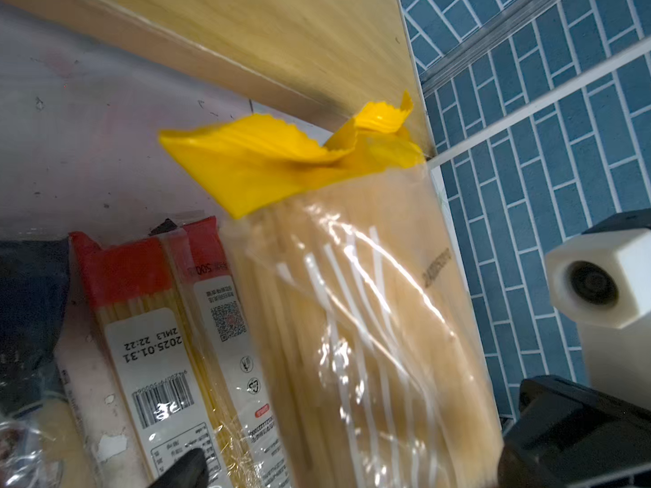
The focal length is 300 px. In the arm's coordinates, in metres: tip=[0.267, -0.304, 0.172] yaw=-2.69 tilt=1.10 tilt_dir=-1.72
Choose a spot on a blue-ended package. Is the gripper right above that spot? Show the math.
Blue-ended package: at (10, 460)
Going straight down, the gripper lands at: (189, 426)
Offset right in the image: about -0.070 m
Offset up in the image: about -0.008 m
Image right, in the arm's axes = (cos(yaw), sin(yaw)) = (cos(-2.69), sin(-2.69)) = (-0.900, -0.436)
Image up, in the arm's axes = (-sin(yaw), cos(yaw)) = (0.436, -0.900)
Move = offset right * image right + offset up * image up = -0.070 * (-0.900, -0.436) + (-0.008) * (0.436, -0.900) = (0.060, 0.038) m
Target = tip + move = (0.267, -0.304) + (0.060, 0.038) = (0.327, -0.266) m
Length of the move = sqrt(0.060^2 + 0.038^2) = 0.071 m
Lined up (within 0.02 m)? 0.071 >= 0.02, so no
